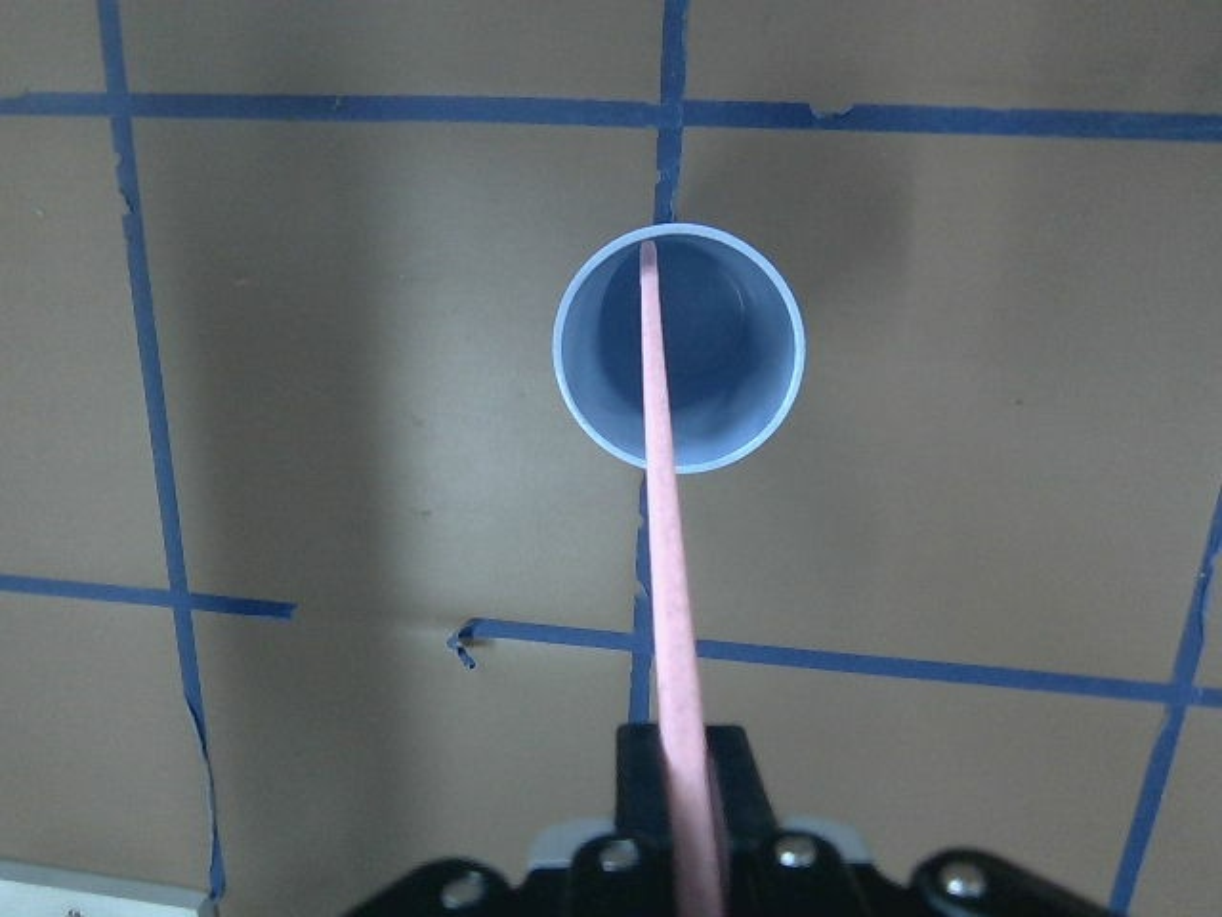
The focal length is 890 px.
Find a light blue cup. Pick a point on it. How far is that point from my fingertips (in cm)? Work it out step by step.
Where the fingertips would meet: pixel (680, 778), depth ≈ 16.0 cm
Light blue cup: pixel (732, 323), depth ≈ 37.4 cm
Forward = object depth - fingertip depth = 37.4 - 16.0 = 21.4 cm
Right of the fingertips ≈ 3.8 cm
Down from the fingertips ≈ -11.4 cm
Distance = √(forward² + right² + down²) = √(21.4² + 3.8² + (-11.4)²) = 24.5 cm
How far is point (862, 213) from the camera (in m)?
0.359
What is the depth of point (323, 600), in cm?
45.0
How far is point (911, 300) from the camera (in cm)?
36.7
